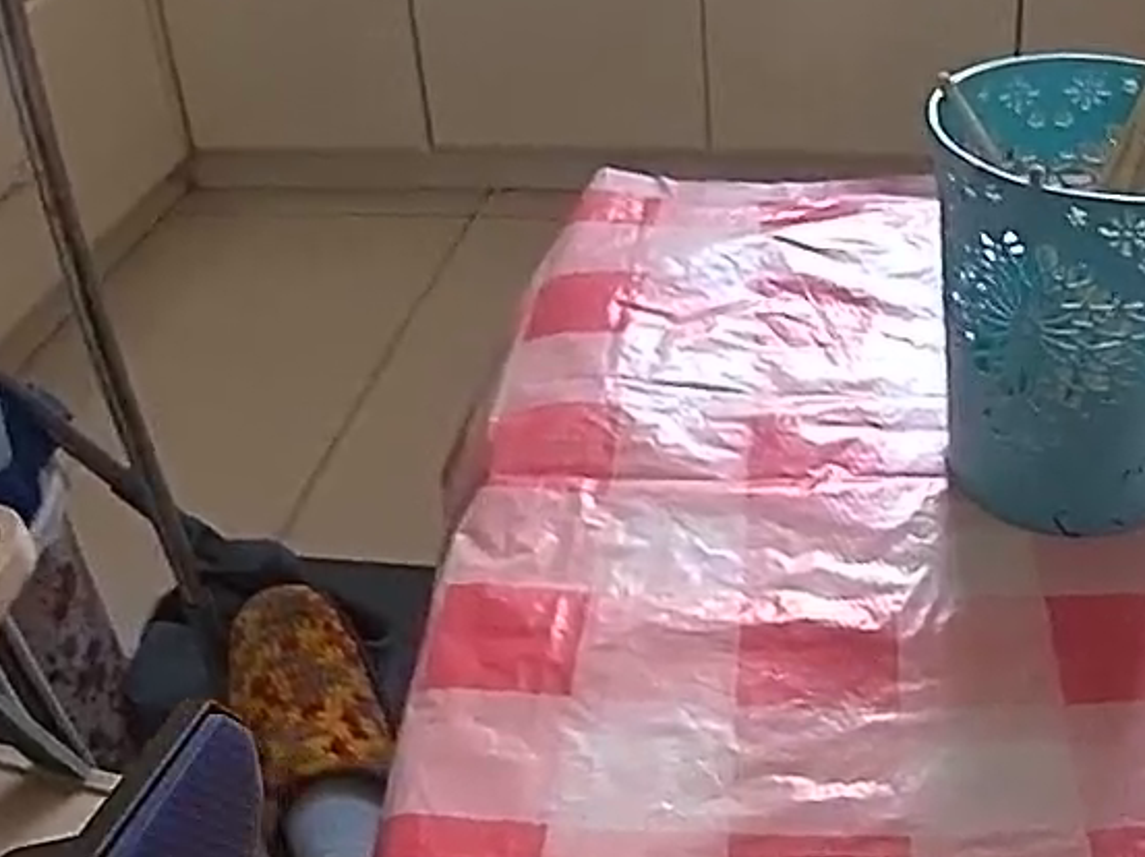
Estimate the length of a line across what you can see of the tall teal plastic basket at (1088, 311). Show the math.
Physical span ≈ 19.4 cm
Edges: (987, 509), (1127, 58)
Span in pixels = √((1127 − 987)² + (509 − 58)²) = 472 px
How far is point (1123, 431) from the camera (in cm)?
46.3
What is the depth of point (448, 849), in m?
0.370
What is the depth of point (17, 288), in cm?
130.9
